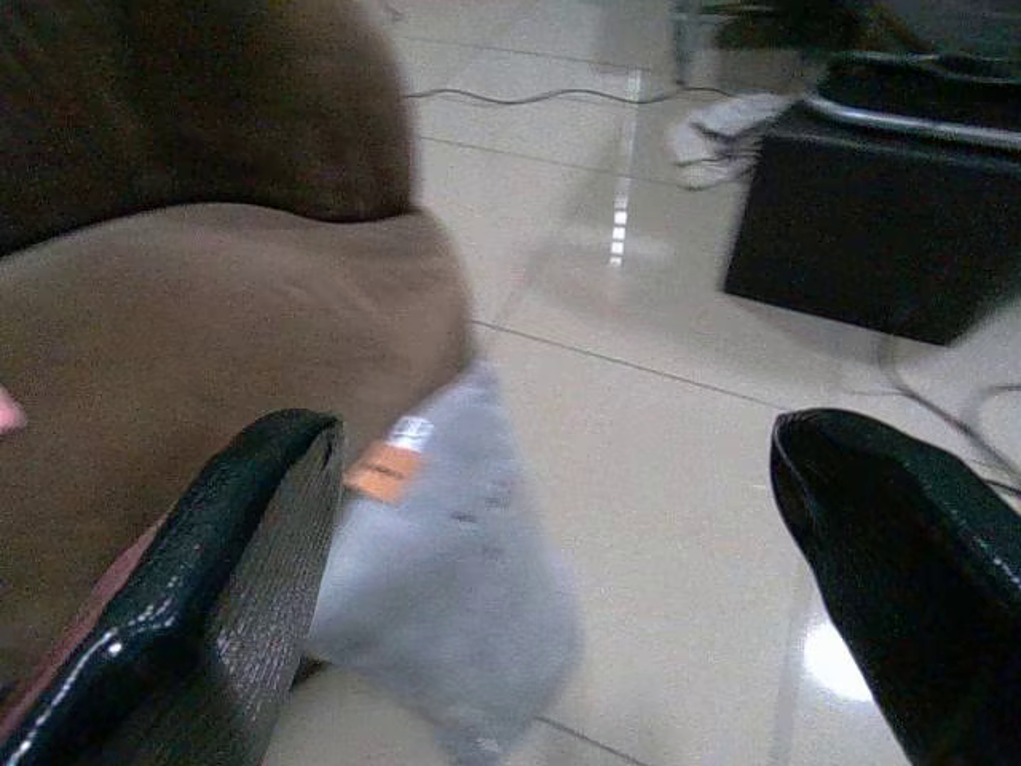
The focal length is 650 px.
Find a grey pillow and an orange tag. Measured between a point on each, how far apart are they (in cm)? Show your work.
Grey pillow: pixel (444, 605), depth ~ 50.0 cm
Orange tag: pixel (380, 474), depth ~ 50.8 cm
Gap in the image plane ~ 11.2 cm
Depth gap = 50.8 - 50.0 = 0.8 cm
Total distance = sqrt(gap in the image plane**2 + depth gap**2) = sqrt(11.2**2 + 0.8**2) = 11.2 cm
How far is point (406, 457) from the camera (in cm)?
51.6
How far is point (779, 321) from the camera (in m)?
1.078
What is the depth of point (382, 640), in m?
0.470
